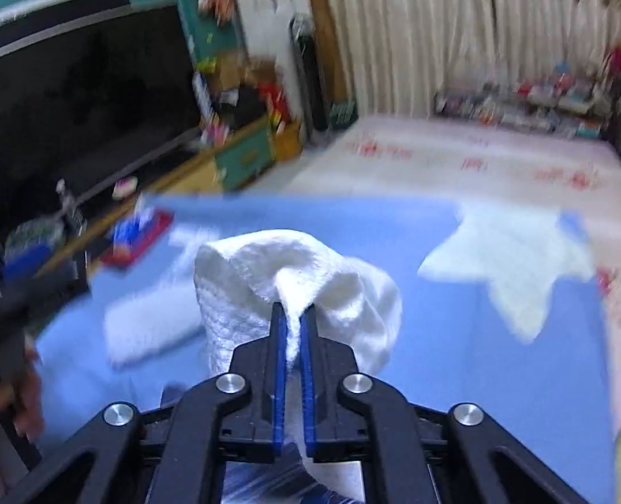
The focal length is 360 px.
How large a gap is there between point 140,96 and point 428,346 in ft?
6.247

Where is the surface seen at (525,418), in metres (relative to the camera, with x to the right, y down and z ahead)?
(0.162, 0.127, 0.210)

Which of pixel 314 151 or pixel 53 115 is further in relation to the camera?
pixel 314 151

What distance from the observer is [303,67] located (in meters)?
2.162

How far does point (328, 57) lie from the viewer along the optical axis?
2.384 metres

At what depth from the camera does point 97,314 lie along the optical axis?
0.370m

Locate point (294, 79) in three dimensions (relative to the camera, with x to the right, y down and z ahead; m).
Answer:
(-0.106, -1.214, 2.291)

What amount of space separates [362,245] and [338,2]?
104.92 inches

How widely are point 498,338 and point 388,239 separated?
0.168 m

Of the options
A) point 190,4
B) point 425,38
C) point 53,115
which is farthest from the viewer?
point 425,38

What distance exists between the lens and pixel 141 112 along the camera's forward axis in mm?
1650

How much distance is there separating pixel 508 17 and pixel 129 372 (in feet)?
9.264

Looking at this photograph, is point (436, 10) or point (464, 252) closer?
point (464, 252)

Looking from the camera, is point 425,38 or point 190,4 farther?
point 425,38

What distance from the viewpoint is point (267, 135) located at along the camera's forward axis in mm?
2179

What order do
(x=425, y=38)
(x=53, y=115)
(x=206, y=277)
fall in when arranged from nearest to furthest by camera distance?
1. (x=206, y=277)
2. (x=53, y=115)
3. (x=425, y=38)

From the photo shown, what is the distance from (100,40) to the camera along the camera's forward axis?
130.0cm

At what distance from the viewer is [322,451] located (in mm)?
69

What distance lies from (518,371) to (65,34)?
1.928m

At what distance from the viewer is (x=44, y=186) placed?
127.4cm

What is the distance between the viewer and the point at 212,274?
0.443 feet

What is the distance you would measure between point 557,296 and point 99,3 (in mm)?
2145

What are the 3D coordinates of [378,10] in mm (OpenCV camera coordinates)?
(539, -1786, 2164)
